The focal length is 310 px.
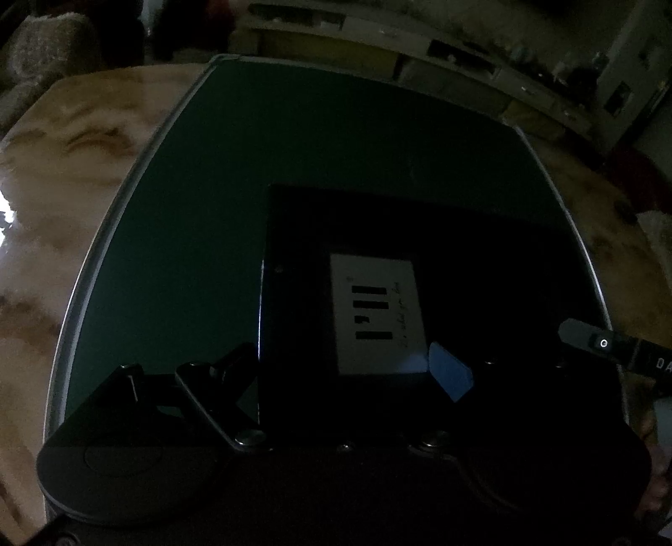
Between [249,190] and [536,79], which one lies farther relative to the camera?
[536,79]

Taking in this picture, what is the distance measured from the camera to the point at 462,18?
1.253 metres

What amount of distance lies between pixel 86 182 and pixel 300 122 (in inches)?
9.88

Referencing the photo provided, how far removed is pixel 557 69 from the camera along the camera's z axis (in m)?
1.415

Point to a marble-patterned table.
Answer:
[76, 188]

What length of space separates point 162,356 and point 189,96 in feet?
1.054

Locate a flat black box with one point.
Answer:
[420, 260]

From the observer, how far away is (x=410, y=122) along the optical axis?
1.276 feet

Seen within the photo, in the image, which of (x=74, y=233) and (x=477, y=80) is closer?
(x=74, y=233)

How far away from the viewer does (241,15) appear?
114.5 centimetres

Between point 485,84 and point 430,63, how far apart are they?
354 mm

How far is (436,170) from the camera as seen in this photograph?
34.2cm

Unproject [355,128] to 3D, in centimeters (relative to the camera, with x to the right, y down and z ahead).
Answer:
(1.5, -16.8, 34.7)

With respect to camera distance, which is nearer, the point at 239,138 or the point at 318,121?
the point at 239,138

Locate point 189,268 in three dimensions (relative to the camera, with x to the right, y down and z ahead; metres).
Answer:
(-0.114, -0.002, 0.213)

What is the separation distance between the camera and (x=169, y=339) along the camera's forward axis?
184mm

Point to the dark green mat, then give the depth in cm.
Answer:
(273, 176), 27.7 cm

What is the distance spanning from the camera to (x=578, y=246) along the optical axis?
0.353 meters

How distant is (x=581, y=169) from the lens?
0.551 metres

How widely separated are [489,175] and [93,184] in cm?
47.1
